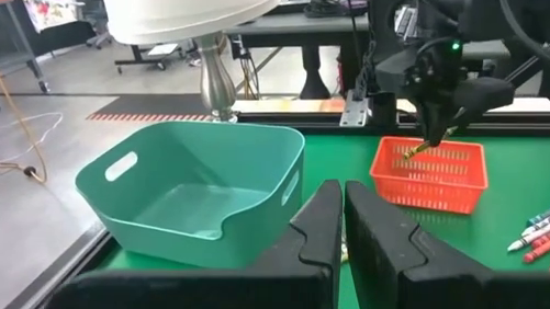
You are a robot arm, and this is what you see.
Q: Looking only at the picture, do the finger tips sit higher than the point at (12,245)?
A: Yes.
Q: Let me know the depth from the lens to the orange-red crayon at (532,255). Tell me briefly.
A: I'd say 409 millimetres.
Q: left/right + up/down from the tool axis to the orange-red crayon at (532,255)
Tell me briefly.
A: Move 247 millimetres right and 218 millimetres down.
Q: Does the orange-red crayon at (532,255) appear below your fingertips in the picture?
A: Yes.
